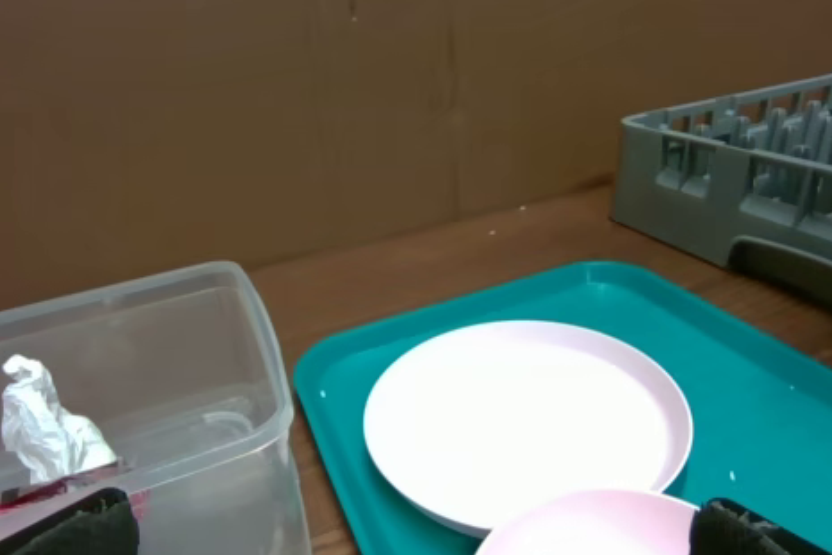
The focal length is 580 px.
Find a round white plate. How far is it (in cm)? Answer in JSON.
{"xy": [525, 412], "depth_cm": 36.0}
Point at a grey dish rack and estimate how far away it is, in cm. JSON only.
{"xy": [795, 179], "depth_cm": 44.0}
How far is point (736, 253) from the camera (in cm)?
49.8
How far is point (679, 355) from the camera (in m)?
0.402
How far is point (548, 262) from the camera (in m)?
0.556
